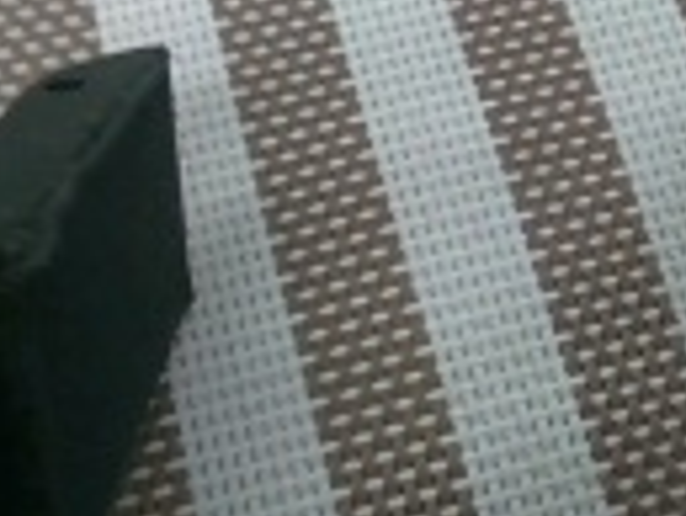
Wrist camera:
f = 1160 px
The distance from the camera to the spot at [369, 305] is 13.4 centimeters.
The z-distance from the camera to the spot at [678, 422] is 12.9 centimeters.
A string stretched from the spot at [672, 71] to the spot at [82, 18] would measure 7.4 centimeters.
